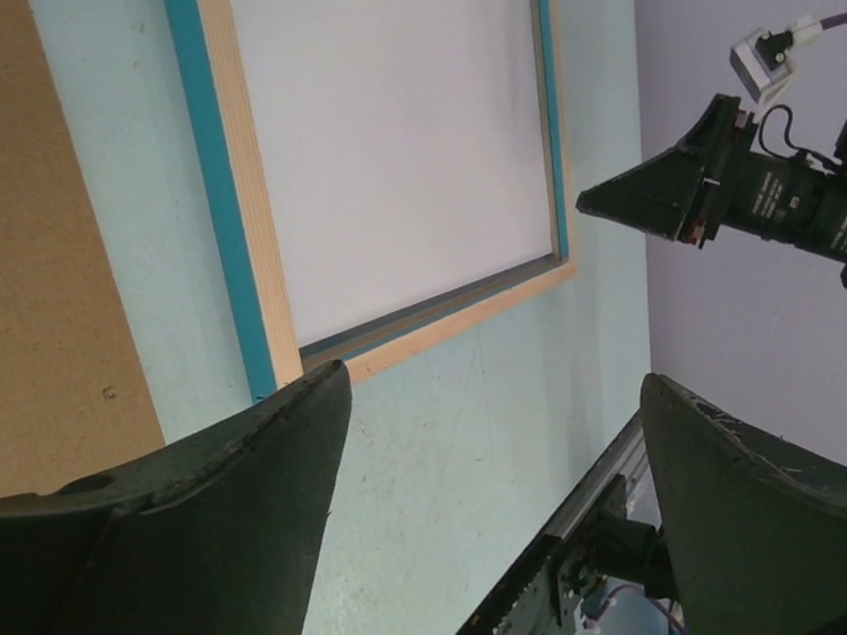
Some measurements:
The brown backing board located at (43, 402) sits 18.9 cm from the camera.
The brown backing board located at (43, 402) lies to the gripper's left.
